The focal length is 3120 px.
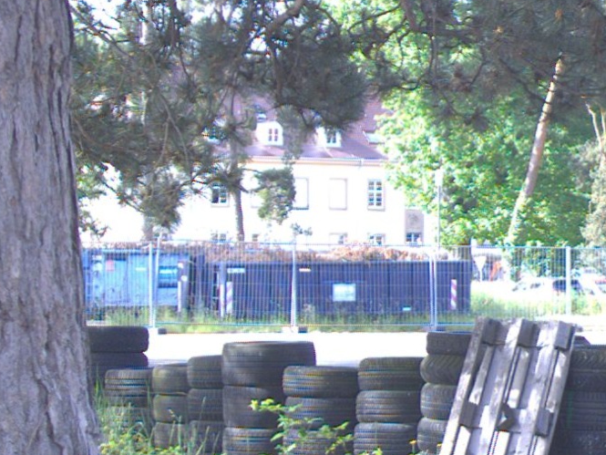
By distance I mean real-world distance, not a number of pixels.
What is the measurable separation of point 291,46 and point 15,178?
7462 millimetres

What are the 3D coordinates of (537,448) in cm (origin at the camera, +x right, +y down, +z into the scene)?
(135, 126, 1793)

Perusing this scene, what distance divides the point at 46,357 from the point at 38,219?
0.48m

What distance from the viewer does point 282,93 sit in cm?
1894

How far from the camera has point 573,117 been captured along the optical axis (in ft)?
59.5

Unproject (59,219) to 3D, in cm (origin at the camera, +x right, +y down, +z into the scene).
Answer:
(-86, -3, 1108)

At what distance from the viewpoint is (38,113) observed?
11071 millimetres

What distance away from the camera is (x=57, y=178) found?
1109 cm

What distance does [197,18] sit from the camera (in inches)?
699

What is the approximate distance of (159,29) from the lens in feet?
59.0

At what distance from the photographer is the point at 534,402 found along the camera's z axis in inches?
712

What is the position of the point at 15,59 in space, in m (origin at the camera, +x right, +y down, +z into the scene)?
(-1.00, -0.58, 11.00)

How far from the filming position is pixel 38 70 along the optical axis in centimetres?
1107

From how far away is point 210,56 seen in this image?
18.2 metres
